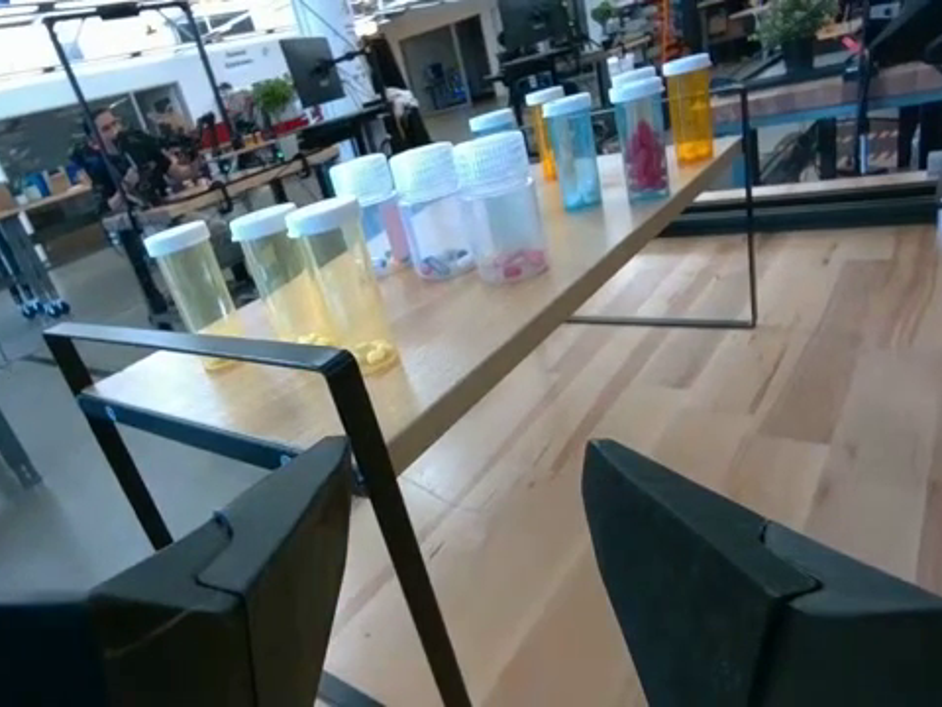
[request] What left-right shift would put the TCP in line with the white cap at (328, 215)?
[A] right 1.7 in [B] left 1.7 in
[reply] [B]
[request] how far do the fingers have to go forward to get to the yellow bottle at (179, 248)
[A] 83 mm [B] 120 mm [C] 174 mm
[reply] [C]
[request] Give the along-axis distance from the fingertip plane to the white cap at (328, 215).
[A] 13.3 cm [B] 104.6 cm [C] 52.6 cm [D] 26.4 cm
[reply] [A]
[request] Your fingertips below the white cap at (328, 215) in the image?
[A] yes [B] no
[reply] [A]
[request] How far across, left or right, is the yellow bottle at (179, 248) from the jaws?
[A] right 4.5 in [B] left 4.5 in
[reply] [B]
